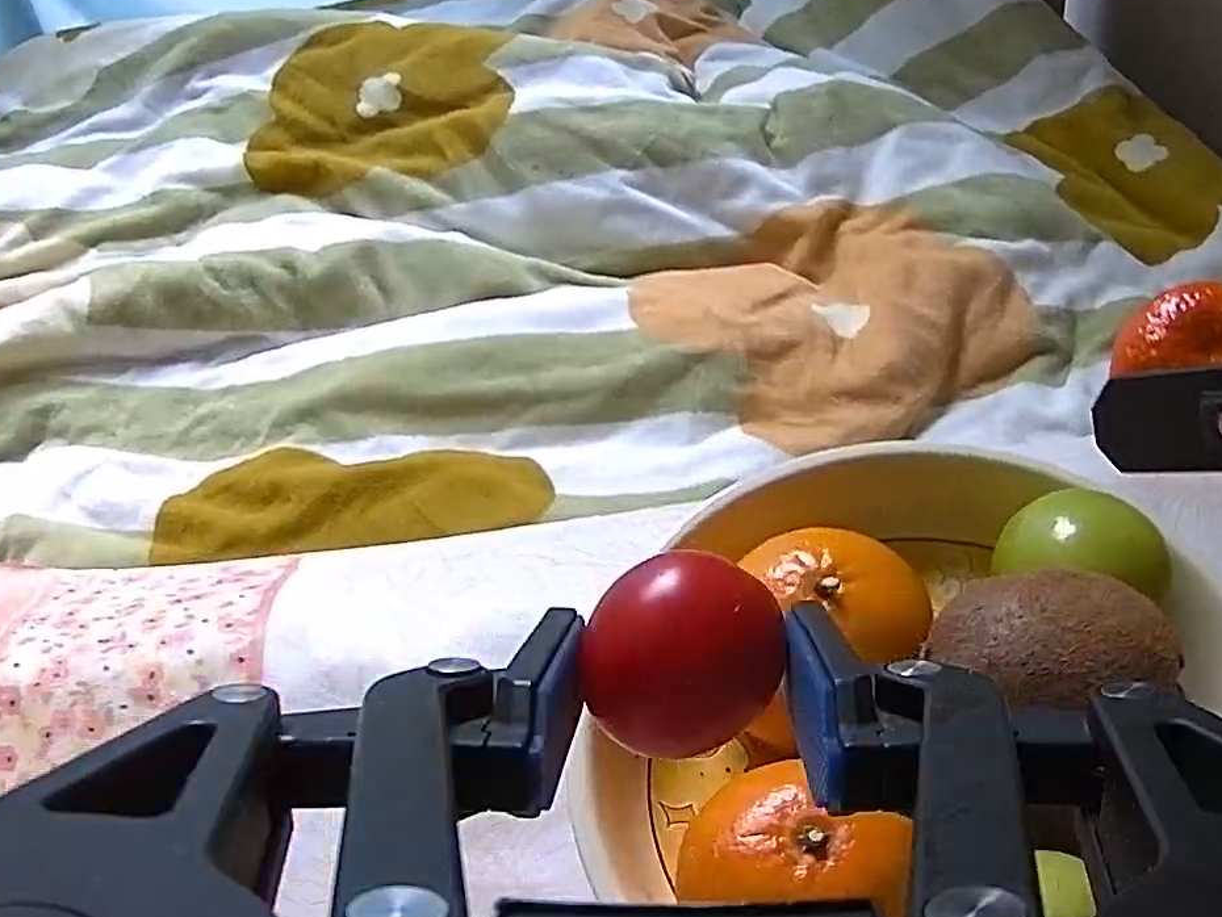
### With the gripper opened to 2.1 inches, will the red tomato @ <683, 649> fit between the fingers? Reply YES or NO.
YES.

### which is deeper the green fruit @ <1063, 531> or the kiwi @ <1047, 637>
My answer is the green fruit.

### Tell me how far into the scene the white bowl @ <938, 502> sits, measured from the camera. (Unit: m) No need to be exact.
0.31 metres, roughly.

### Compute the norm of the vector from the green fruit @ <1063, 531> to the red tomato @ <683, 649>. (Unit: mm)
Close to 166 millimetres.

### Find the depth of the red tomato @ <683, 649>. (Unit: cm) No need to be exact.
13 centimetres from the camera.

